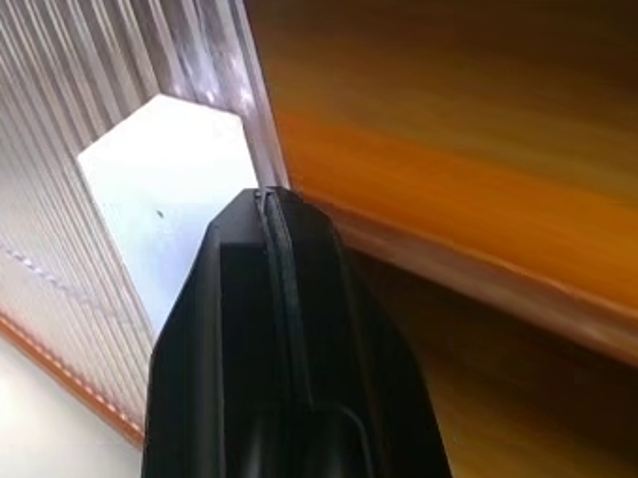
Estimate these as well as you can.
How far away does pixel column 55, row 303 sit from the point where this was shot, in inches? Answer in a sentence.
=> Pixel column 55, row 303 appears at a camera distance of 8.4 in.
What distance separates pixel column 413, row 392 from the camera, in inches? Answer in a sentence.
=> From the lens, pixel column 413, row 392 is about 3.0 in away.
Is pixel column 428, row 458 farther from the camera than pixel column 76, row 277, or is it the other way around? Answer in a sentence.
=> In this photo, of pixel column 428, row 458 and pixel column 76, row 277, the more distant one is pixel column 76, row 277.
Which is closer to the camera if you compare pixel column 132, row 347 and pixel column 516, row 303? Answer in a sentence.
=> Comparing pixel column 132, row 347 with pixel column 516, row 303, the nearer to the camera is pixel column 516, row 303.
